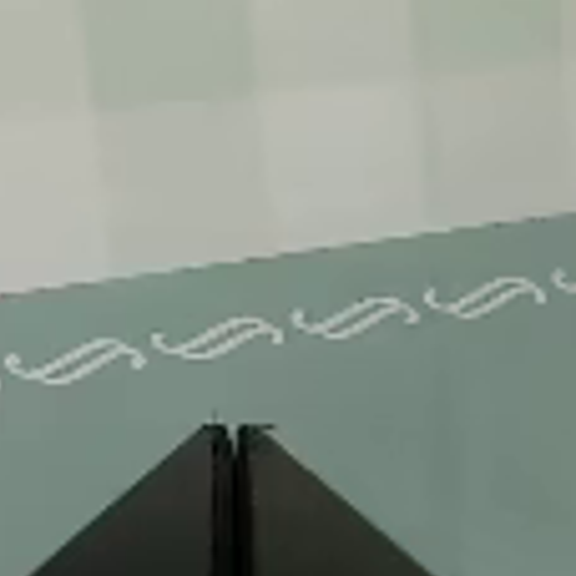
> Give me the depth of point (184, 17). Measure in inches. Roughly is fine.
Its depth is about 11 in.
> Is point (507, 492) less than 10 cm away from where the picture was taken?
No.
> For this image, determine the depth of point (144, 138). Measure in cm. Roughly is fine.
Somewhere near 29 cm.
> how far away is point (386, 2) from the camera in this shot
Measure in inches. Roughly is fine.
Roughly 12 in.
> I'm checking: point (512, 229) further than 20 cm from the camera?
Yes.
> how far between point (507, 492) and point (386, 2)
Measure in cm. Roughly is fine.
Roughly 13 cm in a straight line.
